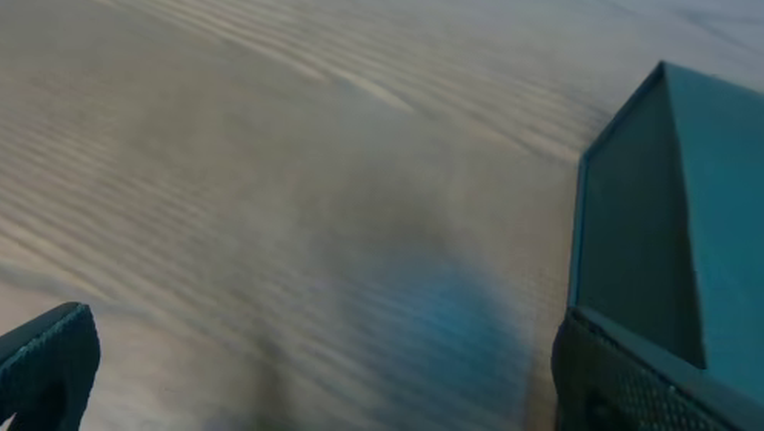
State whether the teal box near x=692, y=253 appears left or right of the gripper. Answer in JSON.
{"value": "right"}
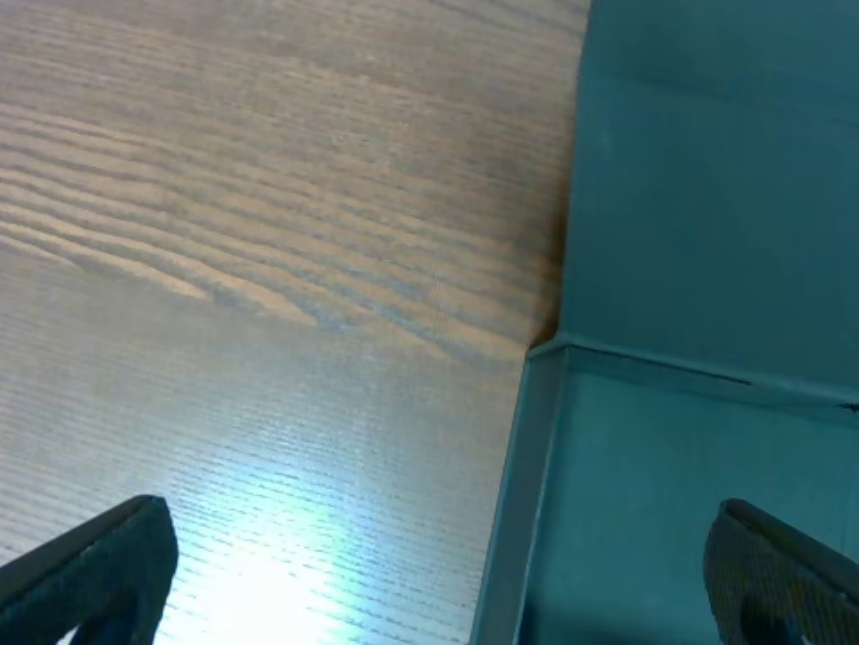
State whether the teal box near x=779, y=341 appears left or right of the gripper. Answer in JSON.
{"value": "right"}
